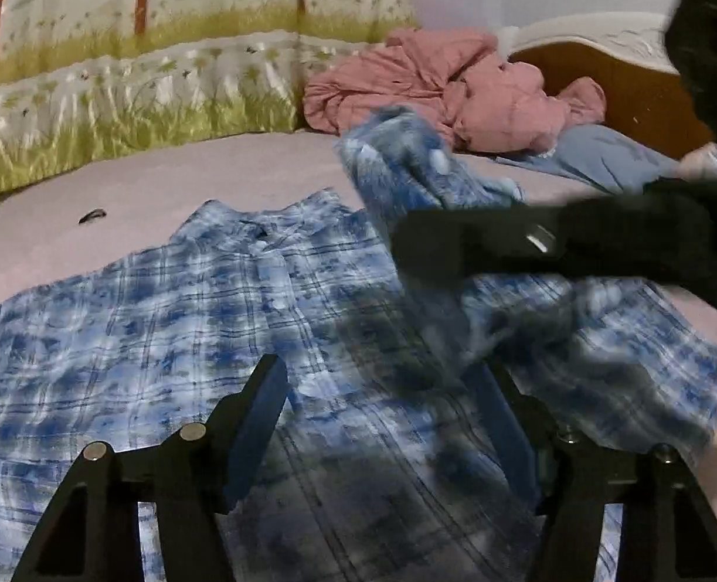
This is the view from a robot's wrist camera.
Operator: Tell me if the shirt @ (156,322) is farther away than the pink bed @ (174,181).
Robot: no
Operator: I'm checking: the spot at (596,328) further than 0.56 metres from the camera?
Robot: no
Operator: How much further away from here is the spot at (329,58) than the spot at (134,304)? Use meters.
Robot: 0.699
